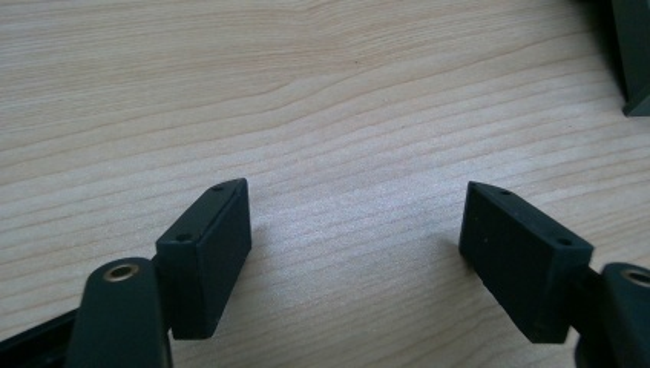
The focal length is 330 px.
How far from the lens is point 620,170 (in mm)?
123

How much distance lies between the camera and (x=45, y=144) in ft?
0.421

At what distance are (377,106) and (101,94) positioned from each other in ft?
0.384

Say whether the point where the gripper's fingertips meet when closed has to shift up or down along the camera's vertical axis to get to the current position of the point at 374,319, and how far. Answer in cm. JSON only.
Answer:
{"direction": "down", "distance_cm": 3.3}

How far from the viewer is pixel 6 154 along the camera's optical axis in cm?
12.6

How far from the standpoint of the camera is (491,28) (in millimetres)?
162

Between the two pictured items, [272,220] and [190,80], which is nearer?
[272,220]

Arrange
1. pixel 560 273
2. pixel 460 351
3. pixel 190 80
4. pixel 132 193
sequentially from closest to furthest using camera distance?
pixel 560 273, pixel 460 351, pixel 132 193, pixel 190 80

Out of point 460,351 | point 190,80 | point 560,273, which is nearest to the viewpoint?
point 560,273

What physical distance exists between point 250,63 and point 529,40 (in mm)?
133

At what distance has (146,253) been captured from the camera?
109 millimetres

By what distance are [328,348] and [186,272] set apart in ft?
0.172

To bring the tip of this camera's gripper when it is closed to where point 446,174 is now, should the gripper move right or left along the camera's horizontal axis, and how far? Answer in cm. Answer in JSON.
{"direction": "right", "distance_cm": 3.6}

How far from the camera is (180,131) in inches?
5.21

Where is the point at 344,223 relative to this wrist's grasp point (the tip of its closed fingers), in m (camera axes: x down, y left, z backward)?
(0.006, 0.003, -0.001)

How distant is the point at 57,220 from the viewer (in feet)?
0.375

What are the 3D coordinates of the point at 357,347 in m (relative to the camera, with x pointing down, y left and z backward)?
(0.047, -0.010, -0.097)

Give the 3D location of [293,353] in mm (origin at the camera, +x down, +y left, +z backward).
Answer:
(49, 9, -96)

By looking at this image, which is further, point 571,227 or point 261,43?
point 261,43

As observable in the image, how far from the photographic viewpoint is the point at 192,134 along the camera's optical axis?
13.2 cm

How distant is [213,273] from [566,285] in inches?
2.72

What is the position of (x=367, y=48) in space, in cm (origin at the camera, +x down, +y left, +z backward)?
(-6.4, -2.0, -15.5)

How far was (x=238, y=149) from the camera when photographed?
0.129 metres

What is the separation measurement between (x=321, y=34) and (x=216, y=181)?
0.290 feet

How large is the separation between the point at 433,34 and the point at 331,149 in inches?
3.28

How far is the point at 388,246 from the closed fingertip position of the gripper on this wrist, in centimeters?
1.8
